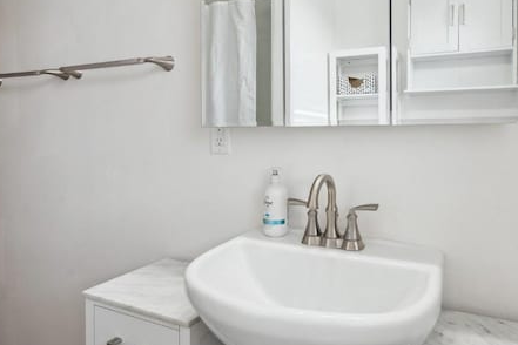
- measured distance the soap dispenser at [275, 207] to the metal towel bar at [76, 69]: 81cm
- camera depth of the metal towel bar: 148cm
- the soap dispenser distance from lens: 116cm
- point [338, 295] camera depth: 102cm
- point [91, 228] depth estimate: 155cm
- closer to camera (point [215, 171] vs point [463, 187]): point [463, 187]
